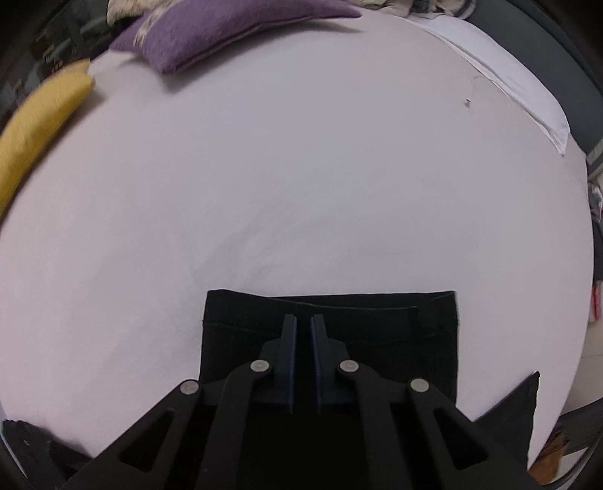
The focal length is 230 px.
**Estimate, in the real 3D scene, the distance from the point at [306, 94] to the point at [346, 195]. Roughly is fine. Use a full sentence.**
The 3D distance between the point at [306, 94] and the point at [346, 195] comes to 0.14 metres.

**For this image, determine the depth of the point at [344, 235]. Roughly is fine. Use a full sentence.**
Judging by eye, the point at [344, 235] is 0.16 metres from the camera.

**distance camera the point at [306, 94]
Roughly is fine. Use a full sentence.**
In this image, the depth of the point at [306, 94] is roughly 0.21 metres.

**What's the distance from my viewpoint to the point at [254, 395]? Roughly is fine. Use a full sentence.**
Looking through the camera, the point at [254, 395] is about 0.07 metres away.

